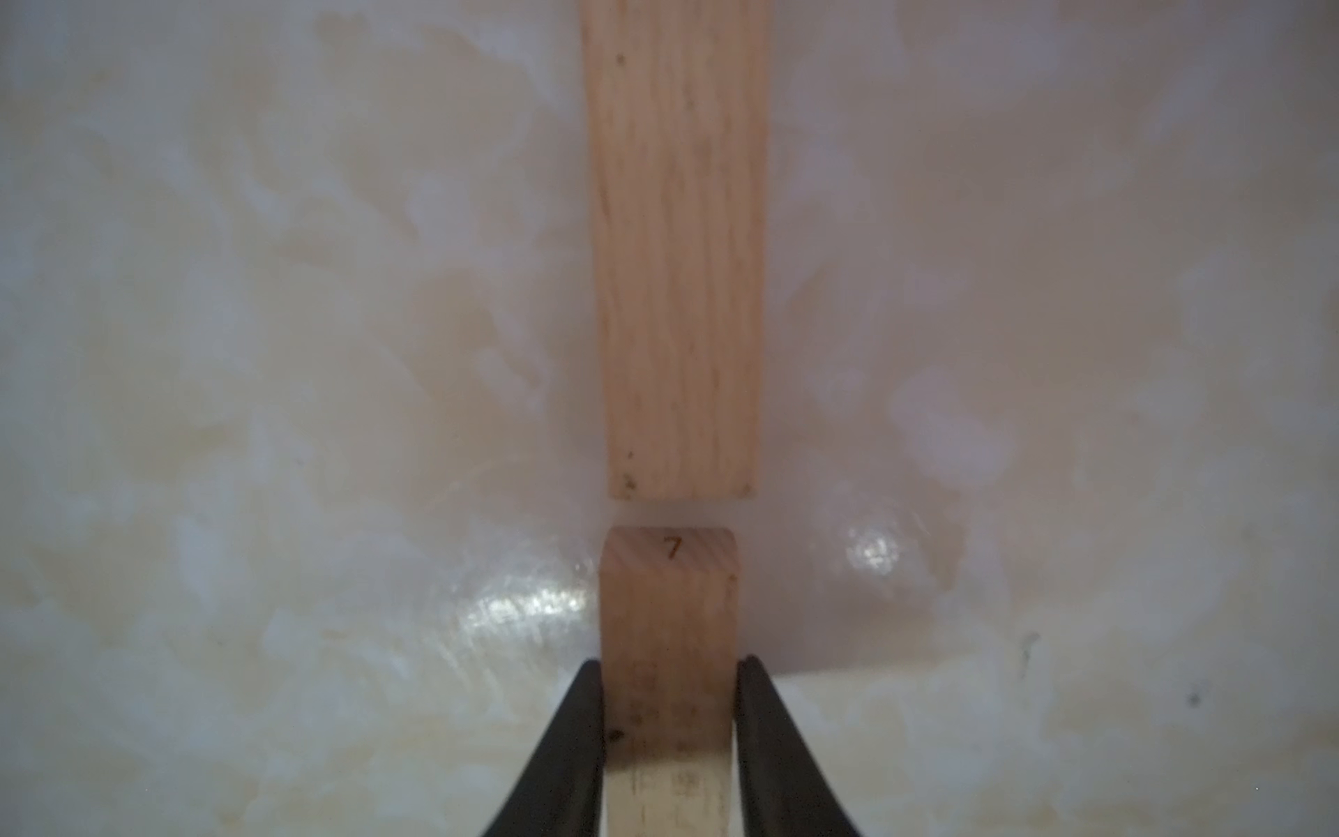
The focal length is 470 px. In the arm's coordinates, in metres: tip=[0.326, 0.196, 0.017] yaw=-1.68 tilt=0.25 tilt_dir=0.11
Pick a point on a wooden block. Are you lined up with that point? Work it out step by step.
Wooden block: pixel (667, 570)
Where the gripper would land: (666, 687)
Gap right in the image ≈ 0.001 m
Gap up in the image ≈ 0.029 m
Image right, in the arm's axes = (cos(yaw), sin(yaw)) = (cos(-1.68), sin(-1.68)) = (-0.109, -0.994)
Image up, in the arm's axes = (-sin(yaw), cos(yaw)) = (0.994, -0.109)
Move = gap right × image right + gap up × image up = 0.001 × (-0.109, -0.994) + 0.029 × (0.994, -0.109) = (0.029, -0.004) m
Goal = tip + move = (0.326, 0.196) + (0.029, -0.004) = (0.355, 0.192) m
Length of the move = √(0.029² + (-0.004)²) = 0.029 m
Lined up (within 0.02 m)? 0.029 ≥ 0.02, so no
